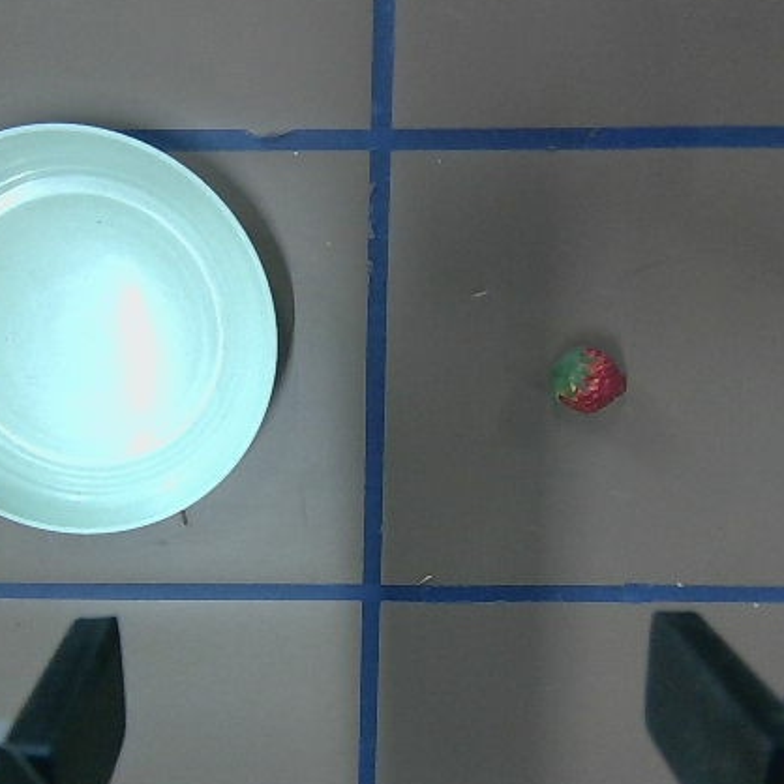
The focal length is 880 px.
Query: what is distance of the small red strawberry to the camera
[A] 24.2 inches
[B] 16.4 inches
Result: B
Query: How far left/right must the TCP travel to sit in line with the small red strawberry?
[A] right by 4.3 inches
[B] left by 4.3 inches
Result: A
